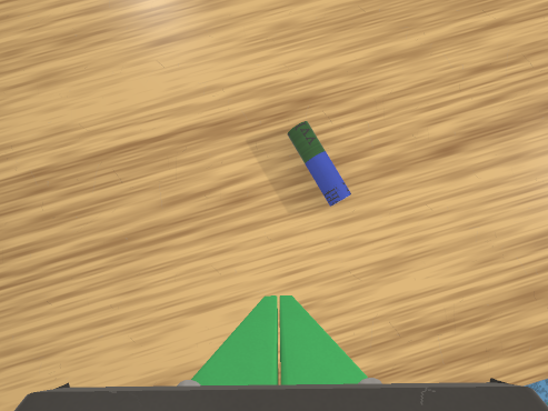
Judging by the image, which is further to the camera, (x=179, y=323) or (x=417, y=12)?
(x=417, y=12)

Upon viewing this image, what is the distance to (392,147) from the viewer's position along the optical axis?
251mm

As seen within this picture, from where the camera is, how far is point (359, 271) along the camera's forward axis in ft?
0.791

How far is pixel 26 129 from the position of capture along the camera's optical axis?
252 mm

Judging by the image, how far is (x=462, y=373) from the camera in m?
0.234

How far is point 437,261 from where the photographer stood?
242 millimetres

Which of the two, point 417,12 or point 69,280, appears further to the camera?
point 417,12

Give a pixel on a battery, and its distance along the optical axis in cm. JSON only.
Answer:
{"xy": [318, 163], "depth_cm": 23.1}

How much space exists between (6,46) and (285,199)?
0.848ft

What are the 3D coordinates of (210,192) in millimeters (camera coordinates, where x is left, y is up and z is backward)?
(49, 10, -247)

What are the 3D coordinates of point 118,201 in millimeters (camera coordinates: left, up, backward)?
(121, 3, -247)

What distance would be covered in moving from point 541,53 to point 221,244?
304mm

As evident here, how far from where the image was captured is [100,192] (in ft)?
0.811

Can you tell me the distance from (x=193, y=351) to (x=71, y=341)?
9.1 centimetres

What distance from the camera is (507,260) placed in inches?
9.53

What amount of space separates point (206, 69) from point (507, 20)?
0.252 metres

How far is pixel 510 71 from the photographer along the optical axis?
0.844 feet
